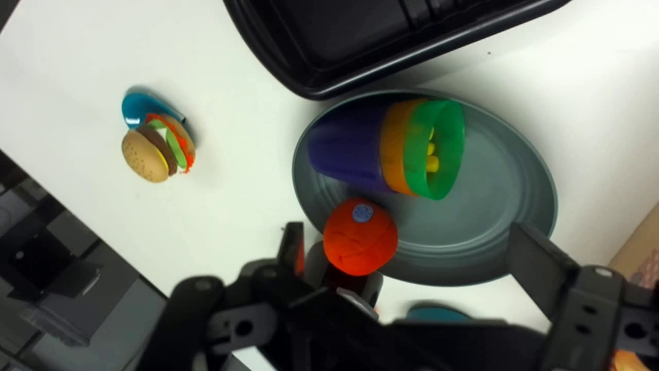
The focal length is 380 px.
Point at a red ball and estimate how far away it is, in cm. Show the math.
Position in the image: (360, 237)
Opposite edges: (343, 272), (376, 205)
Span in pixels = sqrt((376 - 343)^2 + (272 - 205)^2) = 75 px
Physical span: about 7.9 cm
Distance from the camera = focal length * physical span / span in pixels = 380 * 7.9 / 75 = 40.0 cm
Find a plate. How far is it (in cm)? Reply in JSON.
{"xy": [499, 181], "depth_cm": 34.5}
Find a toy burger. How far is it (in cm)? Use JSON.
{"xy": [155, 150], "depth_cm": 42.8}
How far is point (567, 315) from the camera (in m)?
0.09
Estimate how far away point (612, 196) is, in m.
0.33
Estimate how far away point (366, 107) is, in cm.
32.7
